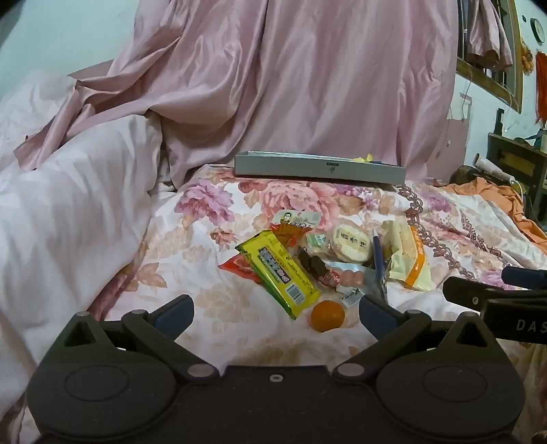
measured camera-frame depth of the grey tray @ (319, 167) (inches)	18.2
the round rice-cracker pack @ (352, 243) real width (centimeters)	7.3
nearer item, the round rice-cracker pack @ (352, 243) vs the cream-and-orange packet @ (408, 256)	cream-and-orange packet
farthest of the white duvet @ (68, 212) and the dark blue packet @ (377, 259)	dark blue packet
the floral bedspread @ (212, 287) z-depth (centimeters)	30.0
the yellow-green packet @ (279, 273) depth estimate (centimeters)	29.9
